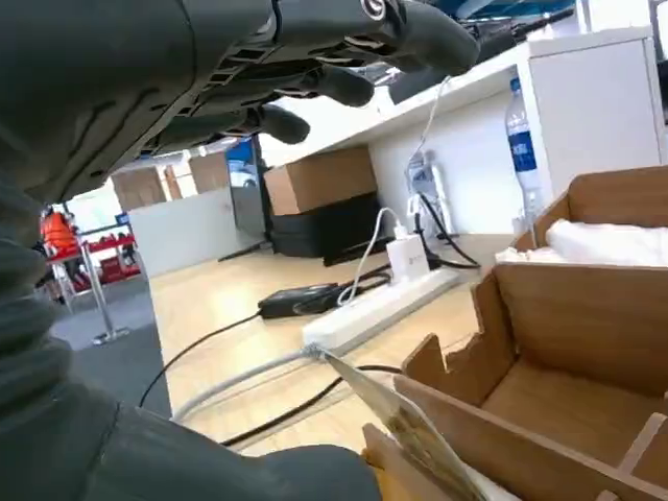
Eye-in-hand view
**Is pixel column 413, row 462 less than 12 inches away from where the picture was taken? Return a boolean.**
True

**Need to know the nearer one: pixel column 311, row 158 or pixel column 623, row 362.**
That's pixel column 623, row 362.

**For pixel column 563, row 370 and pixel column 555, row 462, which is farther from the camera?**
The more distant is pixel column 563, row 370.

**I want to know how far pixel column 626, row 404 is from the camera.**
Close to 6.8 inches.

**Find the distance between pixel column 527, row 351 and pixel column 623, row 362.**
Best guess: 1.9 inches.

**Please compute the straight-line distance between pixel column 555, row 462 and pixel column 563, row 370.**
Looks like 3.7 inches.

**Estimate the distance between the camera and pixel column 527, row 351.**
Estimated at 8.6 inches.

**Q: distance between pixel column 626, row 404 and pixel column 413, row 462?**
It comes to 3.6 inches.

